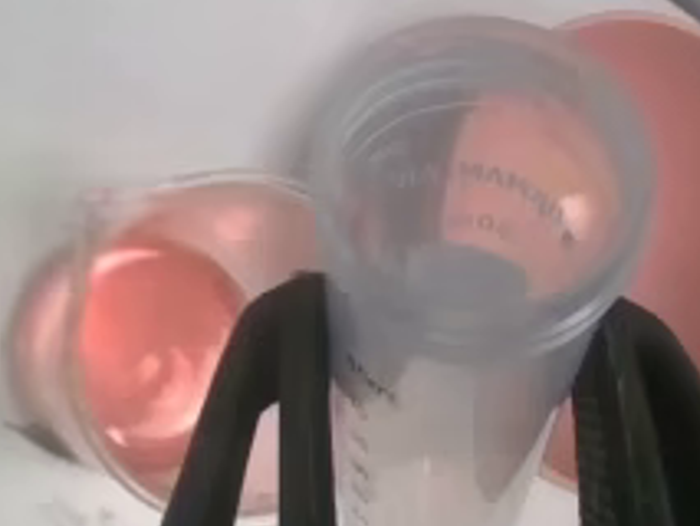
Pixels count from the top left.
1. What is the distance between the camera and the spot at pixel (238, 93)? (in m) Tell me briefly.
The distance from the camera to the spot at pixel (238, 93) is 0.353 meters.
2. Find the depth of the spot at pixel (27, 110). (in m) Tell me briefly.
From the viewpoint of this photo, the spot at pixel (27, 110) is 0.325 meters away.
3. How far is the spot at pixel (126, 123) to the spot at pixel (8, 304)? (in m) Tell me briefly.
Between the spot at pixel (126, 123) and the spot at pixel (8, 304), the distance is 0.067 meters.
4. What's the camera's distance to the spot at pixel (126, 123)? (in m) Tell me briefly.
The camera sees the spot at pixel (126, 123) at a depth of 0.337 meters.
